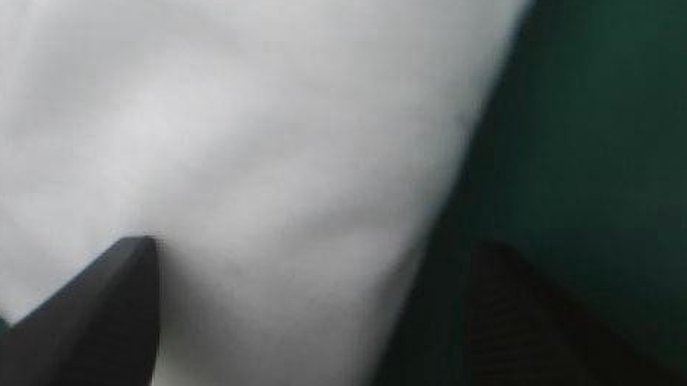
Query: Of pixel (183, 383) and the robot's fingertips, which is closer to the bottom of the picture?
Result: Pixel (183, 383) is closer to the bottom edge than the robot's fingertips.
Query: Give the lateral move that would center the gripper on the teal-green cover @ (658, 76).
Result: Roughly 5.0 centimetres to the right.
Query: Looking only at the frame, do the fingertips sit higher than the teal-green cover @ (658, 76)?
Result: No.
